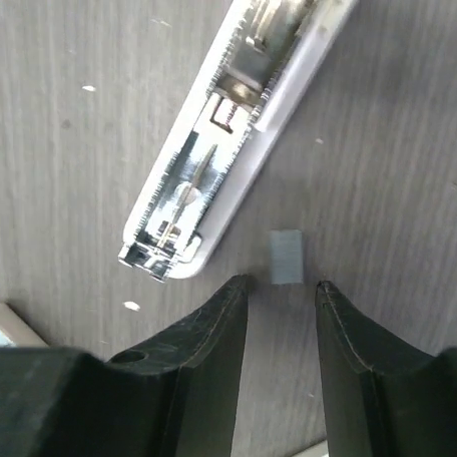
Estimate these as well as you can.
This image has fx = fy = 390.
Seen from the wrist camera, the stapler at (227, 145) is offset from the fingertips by 1.4 centimeters to the left.
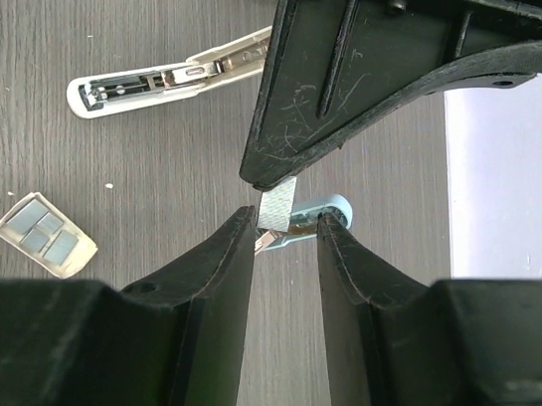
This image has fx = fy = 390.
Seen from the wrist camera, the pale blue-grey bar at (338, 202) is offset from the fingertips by 3.8 centimeters to the right.
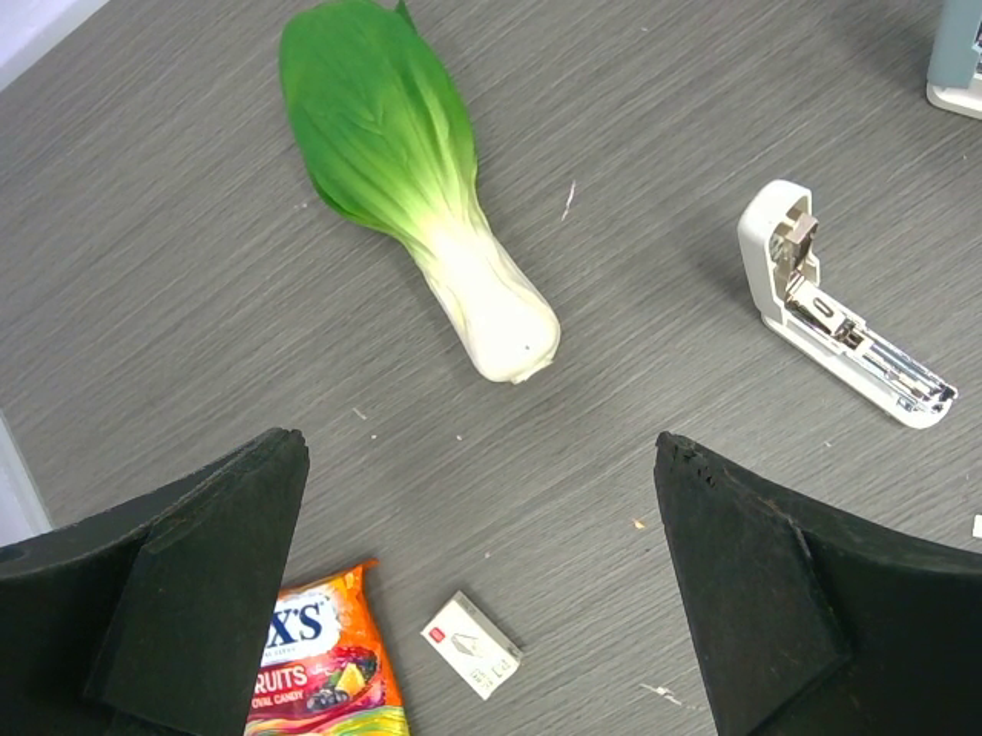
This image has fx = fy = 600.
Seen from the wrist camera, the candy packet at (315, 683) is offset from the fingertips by 10.1 centimeters to the left.
